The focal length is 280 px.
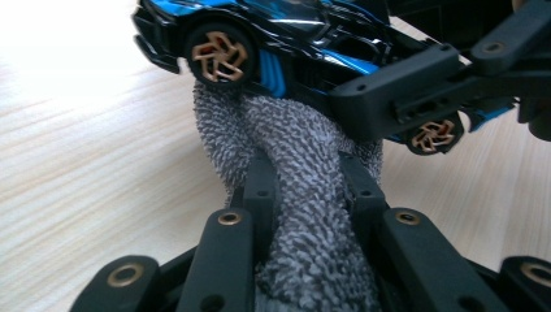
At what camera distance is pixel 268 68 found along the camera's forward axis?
3.75 inches

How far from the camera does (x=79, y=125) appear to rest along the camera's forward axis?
0.532 ft

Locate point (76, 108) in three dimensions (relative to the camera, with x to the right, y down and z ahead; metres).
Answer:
(-0.120, -0.029, 0.169)

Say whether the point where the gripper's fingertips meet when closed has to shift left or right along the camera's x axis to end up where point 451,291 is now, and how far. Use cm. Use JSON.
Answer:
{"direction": "right", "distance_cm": 1.7}

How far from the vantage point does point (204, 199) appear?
15.4cm

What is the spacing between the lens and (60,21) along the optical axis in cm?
21.2

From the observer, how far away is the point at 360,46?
10.5 cm

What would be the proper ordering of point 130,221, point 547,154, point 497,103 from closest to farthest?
point 497,103 → point 130,221 → point 547,154

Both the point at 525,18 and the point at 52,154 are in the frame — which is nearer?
the point at 525,18

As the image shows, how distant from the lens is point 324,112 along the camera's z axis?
105mm

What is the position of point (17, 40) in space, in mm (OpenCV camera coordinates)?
(-174, -78, 189)

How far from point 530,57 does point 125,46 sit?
0.237 meters

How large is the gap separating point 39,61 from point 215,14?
0.170 metres

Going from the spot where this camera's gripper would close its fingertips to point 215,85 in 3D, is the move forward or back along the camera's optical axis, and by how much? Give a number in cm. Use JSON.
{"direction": "back", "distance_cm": 2.1}

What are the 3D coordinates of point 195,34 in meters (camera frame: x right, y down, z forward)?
(-0.024, -0.037, 0.086)

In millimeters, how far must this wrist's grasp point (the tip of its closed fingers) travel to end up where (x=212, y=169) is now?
71

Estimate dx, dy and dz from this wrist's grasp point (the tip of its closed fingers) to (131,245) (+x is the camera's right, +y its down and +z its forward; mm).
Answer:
(-76, 34, 17)

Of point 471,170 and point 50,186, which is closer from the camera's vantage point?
point 50,186

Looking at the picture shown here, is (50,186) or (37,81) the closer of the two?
(50,186)

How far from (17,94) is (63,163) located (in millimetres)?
60

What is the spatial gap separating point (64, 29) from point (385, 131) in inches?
9.43

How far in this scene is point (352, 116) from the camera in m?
0.098

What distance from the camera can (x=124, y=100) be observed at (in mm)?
181

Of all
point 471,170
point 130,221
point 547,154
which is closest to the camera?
point 130,221

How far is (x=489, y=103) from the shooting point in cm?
10.5

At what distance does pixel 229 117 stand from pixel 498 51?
84 millimetres

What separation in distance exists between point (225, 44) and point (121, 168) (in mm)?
102
